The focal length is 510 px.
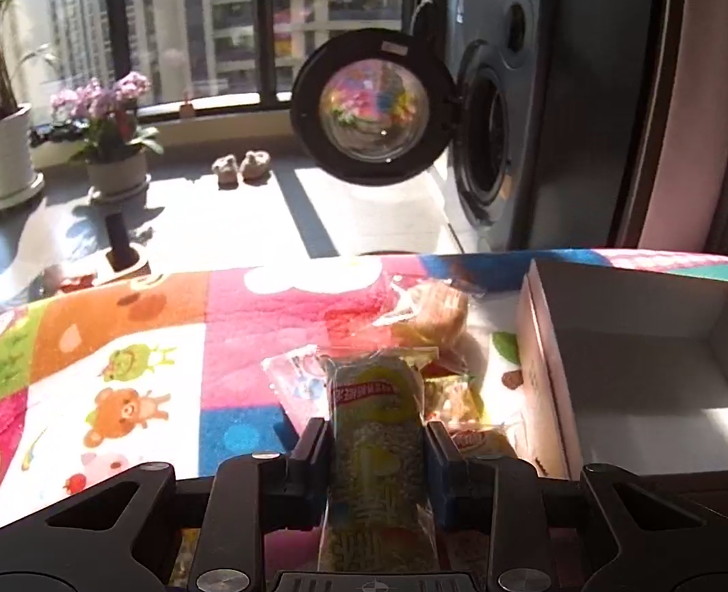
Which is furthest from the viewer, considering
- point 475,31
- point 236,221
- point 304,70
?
point 236,221

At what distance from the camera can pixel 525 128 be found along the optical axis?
3.302ft

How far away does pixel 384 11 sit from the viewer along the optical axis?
2133mm

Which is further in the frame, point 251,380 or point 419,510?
point 251,380

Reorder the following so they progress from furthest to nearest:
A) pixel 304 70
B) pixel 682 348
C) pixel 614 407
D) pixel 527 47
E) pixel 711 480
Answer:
pixel 304 70 → pixel 527 47 → pixel 682 348 → pixel 614 407 → pixel 711 480

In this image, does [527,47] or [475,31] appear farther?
[475,31]

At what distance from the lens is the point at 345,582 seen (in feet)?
0.20

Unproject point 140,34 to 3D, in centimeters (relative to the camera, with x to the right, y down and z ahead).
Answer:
(-106.0, -123.9, 203.6)

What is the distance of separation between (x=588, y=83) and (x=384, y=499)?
84.7cm

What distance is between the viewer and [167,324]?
418 millimetres

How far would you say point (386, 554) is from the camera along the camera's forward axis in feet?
0.35

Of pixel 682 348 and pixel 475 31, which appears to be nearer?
pixel 682 348

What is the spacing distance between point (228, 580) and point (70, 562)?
0.02 m

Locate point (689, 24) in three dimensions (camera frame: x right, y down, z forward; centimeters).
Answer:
(41.0, -34.9, 48.8)

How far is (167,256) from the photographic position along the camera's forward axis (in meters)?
1.59

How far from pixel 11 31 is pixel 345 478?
266.1cm

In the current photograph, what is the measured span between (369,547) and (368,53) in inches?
57.82

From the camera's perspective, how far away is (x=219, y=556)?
66mm

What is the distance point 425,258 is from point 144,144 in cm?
181.2

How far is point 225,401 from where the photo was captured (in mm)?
349

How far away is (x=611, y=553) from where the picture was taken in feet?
0.21

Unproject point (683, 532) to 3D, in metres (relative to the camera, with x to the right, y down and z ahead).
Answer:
(0.050, 0.037, 0.062)

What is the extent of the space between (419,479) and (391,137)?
5.089 ft
